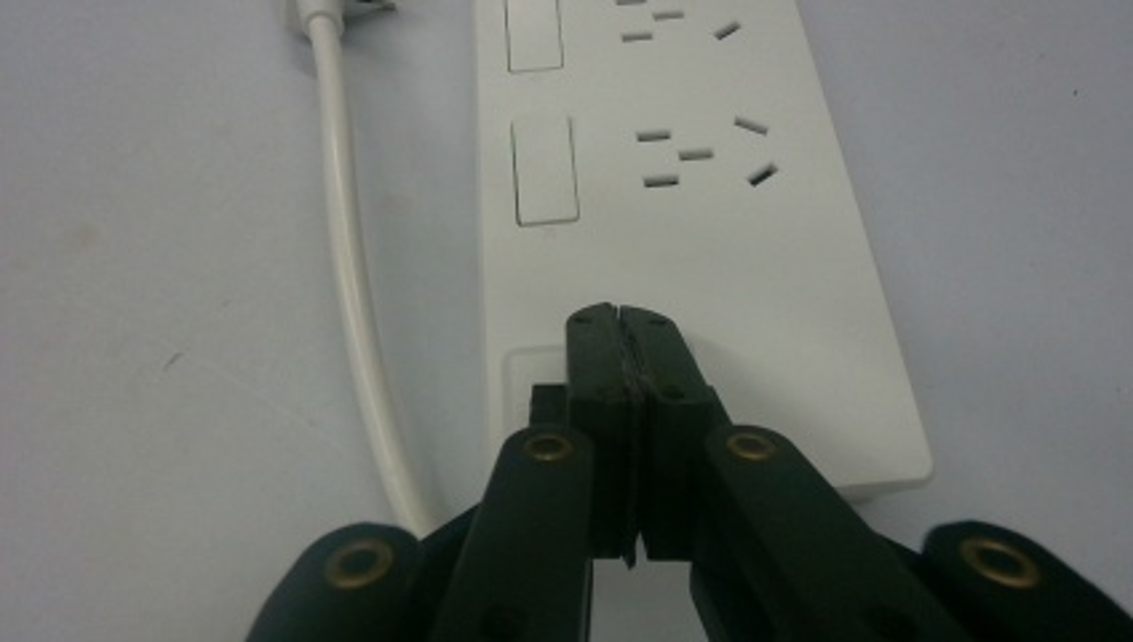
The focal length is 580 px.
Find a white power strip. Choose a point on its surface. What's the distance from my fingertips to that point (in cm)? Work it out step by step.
Where the fingertips would meet: pixel (611, 354), depth ≈ 11.2 cm
White power strip: pixel (666, 193), depth ≈ 13.2 cm
Forward = object depth − fingertip depth = 13.2 − 11.2 = 2.0 cm
Right of the fingertips ≈ 1.4 cm
Down from the fingertips ≈ -3.5 cm
Distance = √(forward² + right² + down²) = √(2.0² + 1.4² + (-3.5)²) = 4.3 cm
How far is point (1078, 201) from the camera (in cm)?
15.6
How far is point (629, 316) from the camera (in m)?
0.103
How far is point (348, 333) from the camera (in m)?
0.127
